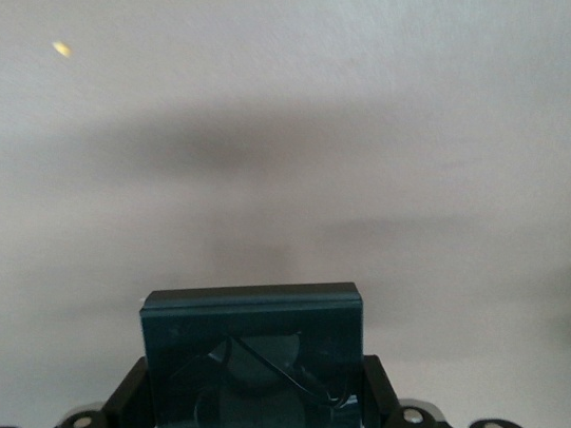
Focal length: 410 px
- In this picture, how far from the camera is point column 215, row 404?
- 13.3 centimetres.
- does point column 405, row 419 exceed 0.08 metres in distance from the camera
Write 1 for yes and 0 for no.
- 1
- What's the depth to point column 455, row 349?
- About 22.3 centimetres.
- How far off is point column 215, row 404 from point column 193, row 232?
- They're about 9.7 centimetres apart.
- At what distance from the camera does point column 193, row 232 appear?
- About 21.0 centimetres.
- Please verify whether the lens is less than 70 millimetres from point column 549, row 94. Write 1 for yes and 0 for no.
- 0
